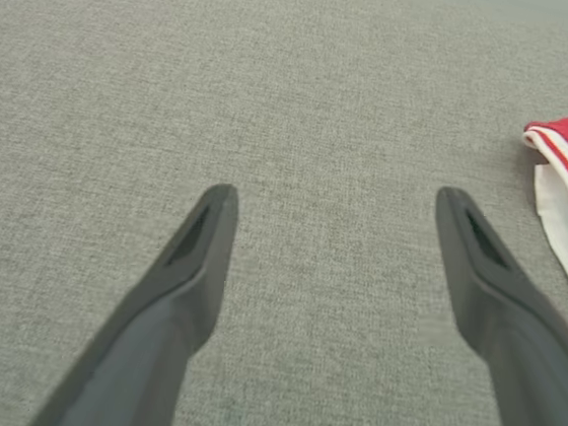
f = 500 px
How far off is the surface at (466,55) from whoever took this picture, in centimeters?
Approximately 30.5cm.

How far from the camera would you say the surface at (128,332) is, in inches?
Approximately 2.9in.

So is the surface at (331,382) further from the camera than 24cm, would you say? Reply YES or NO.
NO.

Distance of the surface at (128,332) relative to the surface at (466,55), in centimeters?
Approximately 29.7cm.

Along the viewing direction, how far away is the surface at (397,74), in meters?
Approximately 0.277m.

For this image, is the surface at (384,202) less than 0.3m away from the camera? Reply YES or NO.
YES.

